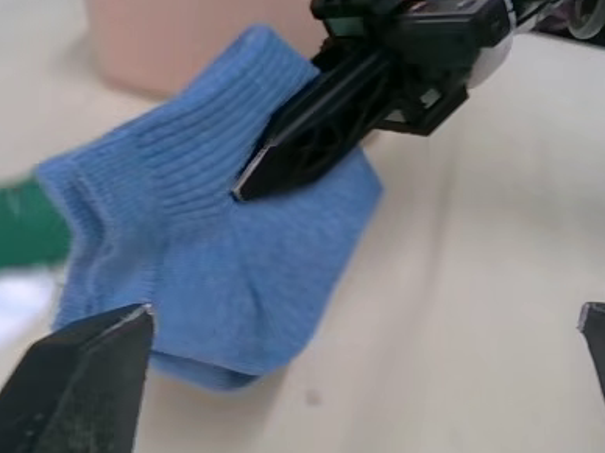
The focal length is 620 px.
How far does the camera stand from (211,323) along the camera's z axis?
197 mm

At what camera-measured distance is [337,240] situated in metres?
0.224

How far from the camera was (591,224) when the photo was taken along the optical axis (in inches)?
14.78

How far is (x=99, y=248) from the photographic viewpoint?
166 millimetres

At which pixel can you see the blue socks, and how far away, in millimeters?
(205,263), 196 millimeters

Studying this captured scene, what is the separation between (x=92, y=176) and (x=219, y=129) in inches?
1.81

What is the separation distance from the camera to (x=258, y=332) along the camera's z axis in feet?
0.678

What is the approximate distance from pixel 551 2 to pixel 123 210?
19.1 cm

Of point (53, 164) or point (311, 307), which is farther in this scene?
point (311, 307)

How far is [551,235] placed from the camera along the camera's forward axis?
14.23 inches

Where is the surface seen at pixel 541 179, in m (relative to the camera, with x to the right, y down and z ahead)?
(0.158, -0.031, 0.409)

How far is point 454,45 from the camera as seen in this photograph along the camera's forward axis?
20.9 centimetres

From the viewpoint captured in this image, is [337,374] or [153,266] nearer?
[153,266]

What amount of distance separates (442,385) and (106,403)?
209mm

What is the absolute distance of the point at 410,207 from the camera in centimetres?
36.7

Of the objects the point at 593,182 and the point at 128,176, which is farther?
the point at 593,182

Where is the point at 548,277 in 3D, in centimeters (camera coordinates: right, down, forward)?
(13.2, 2.8, 33.1)

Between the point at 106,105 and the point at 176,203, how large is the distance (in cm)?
26.5
